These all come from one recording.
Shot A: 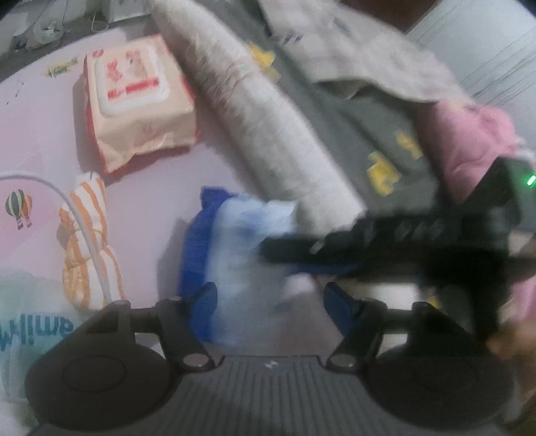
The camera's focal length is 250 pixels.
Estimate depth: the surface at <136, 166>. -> 0.221 metres.
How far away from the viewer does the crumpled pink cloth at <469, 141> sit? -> 0.375 metres.
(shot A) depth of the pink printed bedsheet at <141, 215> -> 0.211 metres.
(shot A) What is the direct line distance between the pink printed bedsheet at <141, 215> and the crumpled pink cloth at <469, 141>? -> 0.580 metres.
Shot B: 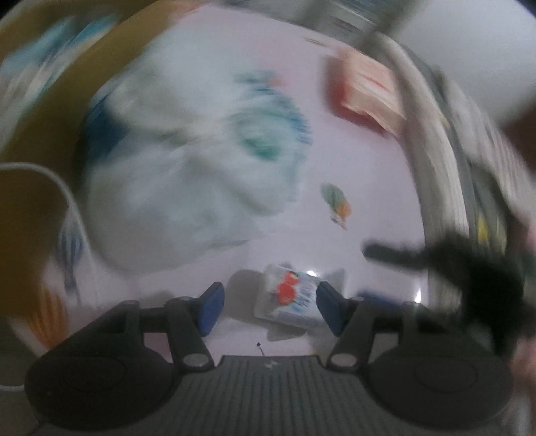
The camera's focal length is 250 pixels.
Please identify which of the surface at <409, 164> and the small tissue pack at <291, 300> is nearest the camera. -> The small tissue pack at <291, 300>.
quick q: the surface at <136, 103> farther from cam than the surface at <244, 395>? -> Yes.
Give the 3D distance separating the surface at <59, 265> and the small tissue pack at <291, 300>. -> 0.198 metres.
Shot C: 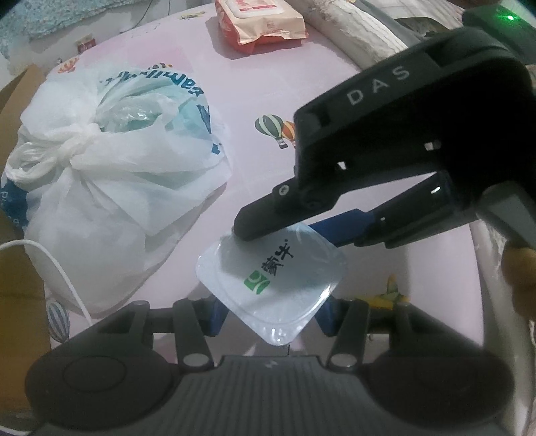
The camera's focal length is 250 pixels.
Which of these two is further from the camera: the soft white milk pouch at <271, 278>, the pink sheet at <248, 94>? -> The pink sheet.
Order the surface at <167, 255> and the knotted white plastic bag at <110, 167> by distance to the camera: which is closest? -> The knotted white plastic bag at <110, 167>.
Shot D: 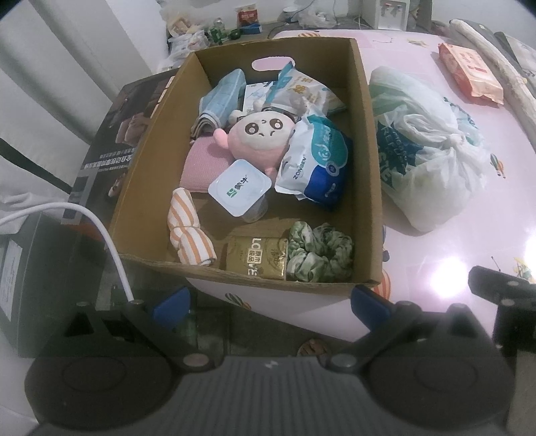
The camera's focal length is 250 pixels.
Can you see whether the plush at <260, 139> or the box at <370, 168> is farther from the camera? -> The plush.
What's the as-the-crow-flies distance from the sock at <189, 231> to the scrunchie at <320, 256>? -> 0.173 metres.
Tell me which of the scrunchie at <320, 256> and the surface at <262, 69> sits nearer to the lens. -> The scrunchie at <320, 256>.
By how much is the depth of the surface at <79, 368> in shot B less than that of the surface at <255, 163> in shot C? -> 0.173 metres.
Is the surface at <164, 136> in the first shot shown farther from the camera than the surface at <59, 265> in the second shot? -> Yes.
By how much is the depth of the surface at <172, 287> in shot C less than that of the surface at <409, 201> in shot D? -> 0.083 metres.
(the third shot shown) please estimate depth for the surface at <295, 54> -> 0.289 metres.
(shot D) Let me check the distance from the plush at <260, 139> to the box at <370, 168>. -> 0.155 metres.
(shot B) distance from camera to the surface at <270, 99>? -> 0.203 metres.
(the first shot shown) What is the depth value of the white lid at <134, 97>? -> 0.197 metres.
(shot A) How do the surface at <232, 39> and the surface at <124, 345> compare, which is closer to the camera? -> The surface at <124, 345>.
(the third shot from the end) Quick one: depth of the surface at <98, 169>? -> 0.141 metres.
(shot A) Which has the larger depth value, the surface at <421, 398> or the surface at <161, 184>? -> The surface at <161, 184>.
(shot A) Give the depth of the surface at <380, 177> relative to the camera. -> 0.327 metres.
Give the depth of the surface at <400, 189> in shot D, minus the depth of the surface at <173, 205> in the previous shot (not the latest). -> 0.101 metres.
